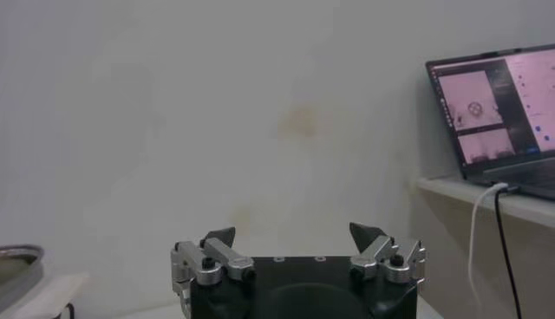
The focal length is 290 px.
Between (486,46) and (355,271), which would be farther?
(486,46)

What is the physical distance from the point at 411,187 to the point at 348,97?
25.2 centimetres

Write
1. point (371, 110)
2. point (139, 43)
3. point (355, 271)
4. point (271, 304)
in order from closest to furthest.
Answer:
point (271, 304), point (355, 271), point (139, 43), point (371, 110)

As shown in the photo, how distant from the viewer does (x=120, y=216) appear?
55.2 centimetres

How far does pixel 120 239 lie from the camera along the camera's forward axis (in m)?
0.555

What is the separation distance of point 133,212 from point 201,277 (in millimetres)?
482

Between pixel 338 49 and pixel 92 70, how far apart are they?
18.76 inches

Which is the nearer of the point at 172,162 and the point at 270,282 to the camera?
the point at 270,282

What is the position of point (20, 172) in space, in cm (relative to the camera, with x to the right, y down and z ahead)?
(-47.8, 1.5, 52.1)

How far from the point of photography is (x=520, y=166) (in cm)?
54.6

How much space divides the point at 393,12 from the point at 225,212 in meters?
0.550

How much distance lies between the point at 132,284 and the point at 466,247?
2.479 ft

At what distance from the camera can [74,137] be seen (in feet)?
1.724

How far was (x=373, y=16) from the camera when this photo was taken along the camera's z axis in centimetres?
59.8

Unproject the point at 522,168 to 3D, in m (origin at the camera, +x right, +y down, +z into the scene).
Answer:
(0.457, 0.007, 0.532)

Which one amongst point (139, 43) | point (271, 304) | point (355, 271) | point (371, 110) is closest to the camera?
point (271, 304)

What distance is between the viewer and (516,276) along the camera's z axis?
0.697 metres

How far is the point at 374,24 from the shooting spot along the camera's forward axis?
0.601 meters

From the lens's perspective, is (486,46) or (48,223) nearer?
(48,223)

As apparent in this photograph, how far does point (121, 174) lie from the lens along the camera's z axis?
0.545 metres

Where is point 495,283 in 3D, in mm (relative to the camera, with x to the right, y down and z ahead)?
(532, 291, 696)

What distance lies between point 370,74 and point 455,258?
0.482 m

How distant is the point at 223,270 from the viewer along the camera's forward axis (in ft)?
0.492
